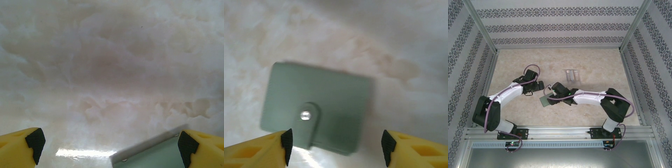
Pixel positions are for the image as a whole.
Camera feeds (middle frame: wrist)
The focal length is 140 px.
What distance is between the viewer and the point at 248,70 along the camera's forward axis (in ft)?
0.569

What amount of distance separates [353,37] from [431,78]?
9.3 centimetres

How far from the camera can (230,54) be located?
182 millimetres

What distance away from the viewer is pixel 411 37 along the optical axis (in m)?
0.149

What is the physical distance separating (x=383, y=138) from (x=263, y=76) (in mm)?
151

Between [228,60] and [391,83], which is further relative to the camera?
[228,60]

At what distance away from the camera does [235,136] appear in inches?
6.30

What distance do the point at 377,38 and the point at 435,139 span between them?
4.61 inches

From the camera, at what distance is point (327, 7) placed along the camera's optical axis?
17.2cm

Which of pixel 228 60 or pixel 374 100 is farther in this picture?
pixel 228 60

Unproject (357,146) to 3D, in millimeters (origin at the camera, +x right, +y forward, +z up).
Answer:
(22, 137, -61)

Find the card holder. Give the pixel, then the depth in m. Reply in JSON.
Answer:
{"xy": [317, 110], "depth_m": 0.138}

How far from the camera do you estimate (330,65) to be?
0.157 metres

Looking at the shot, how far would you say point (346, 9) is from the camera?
16.7 centimetres

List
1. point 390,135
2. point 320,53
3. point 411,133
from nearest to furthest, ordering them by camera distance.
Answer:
1. point 390,135
2. point 411,133
3. point 320,53

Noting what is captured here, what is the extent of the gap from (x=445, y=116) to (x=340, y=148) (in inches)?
4.13

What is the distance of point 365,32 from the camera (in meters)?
0.158

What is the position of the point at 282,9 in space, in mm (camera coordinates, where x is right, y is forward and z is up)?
(-71, 182, 101)
